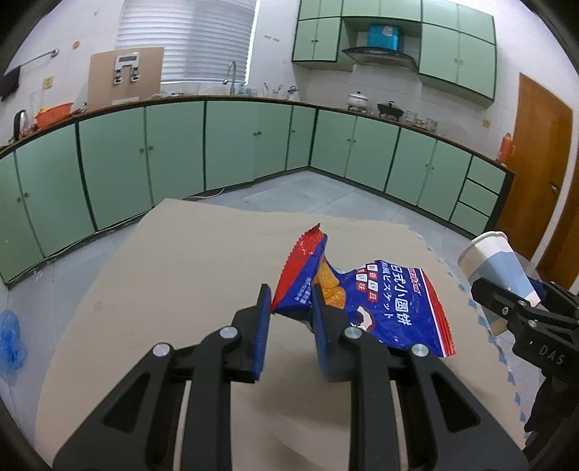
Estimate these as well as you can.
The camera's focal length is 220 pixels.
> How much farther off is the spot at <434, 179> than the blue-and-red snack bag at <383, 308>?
153.3 centimetres.
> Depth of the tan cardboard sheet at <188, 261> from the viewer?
28.2 centimetres.
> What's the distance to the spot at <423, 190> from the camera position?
176.8 centimetres.
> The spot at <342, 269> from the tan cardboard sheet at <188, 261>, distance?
21.3 centimetres.
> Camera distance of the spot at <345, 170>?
221.8 centimetres.
